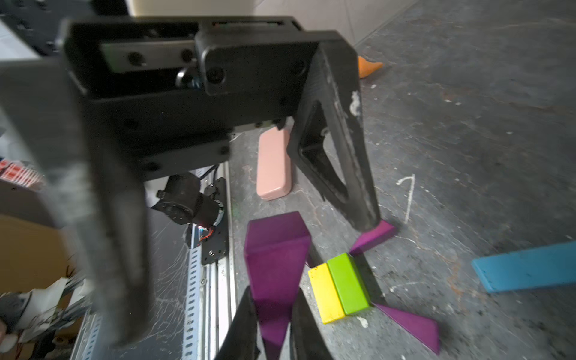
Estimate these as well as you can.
What distance separates point (494, 61) from point (300, 114)? Report lengths in centimetres. Round it. Tell me briefly.

The direct distance between point (494, 61) and point (300, 114) works out to 38 cm.

nearer the camera? point (489, 183) or point (222, 301)
Tell me briefly.

Point (489, 183) and point (222, 301) differ in depth, and the closer of them is point (489, 183).

How far apart, point to point, are point (489, 183) and point (222, 301)? Report lengths in centimetres. Round it. Tell me briefly.

The estimated distance from point (222, 301) to point (489, 183) is 42 cm.

